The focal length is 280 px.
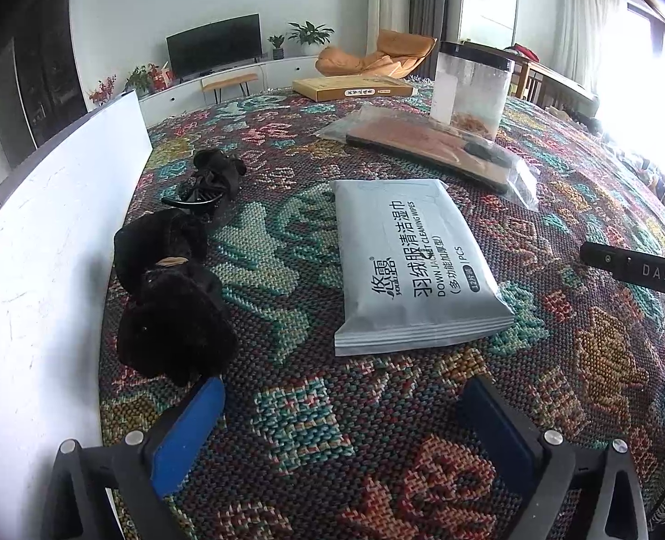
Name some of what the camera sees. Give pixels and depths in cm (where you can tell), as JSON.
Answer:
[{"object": "flat yellow box", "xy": [352, 87], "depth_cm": 39.1}, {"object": "clear jar", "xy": [471, 87]}, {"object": "grey wipes pack", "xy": [412, 261], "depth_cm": 12.6}, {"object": "patterned cloth", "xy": [384, 462], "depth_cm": 8.6}, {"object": "clear plastic bag", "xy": [430, 147]}, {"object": "white board", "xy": [55, 238]}]

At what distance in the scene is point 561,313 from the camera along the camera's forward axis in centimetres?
12.7

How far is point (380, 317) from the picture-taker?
0.115m

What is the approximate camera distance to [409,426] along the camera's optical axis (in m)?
0.096

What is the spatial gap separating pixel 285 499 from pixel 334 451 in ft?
0.092

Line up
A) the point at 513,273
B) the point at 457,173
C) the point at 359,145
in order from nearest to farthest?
the point at 513,273, the point at 457,173, the point at 359,145

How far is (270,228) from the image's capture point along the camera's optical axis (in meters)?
0.179

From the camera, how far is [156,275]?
9.5 cm

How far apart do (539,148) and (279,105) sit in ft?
1.343

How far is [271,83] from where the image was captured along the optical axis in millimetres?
2248

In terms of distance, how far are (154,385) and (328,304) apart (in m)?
0.097

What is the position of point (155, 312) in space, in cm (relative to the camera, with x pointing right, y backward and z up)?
(-6.6, -8.8, -1.4)

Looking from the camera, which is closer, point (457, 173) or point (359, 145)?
point (457, 173)

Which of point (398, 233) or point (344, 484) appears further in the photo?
point (398, 233)

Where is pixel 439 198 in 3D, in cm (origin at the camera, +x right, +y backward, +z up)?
(6.5, -16.1, 4.5)

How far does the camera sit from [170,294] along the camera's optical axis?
0.297 feet

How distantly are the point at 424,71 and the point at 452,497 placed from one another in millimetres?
2960

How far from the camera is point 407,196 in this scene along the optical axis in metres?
0.161
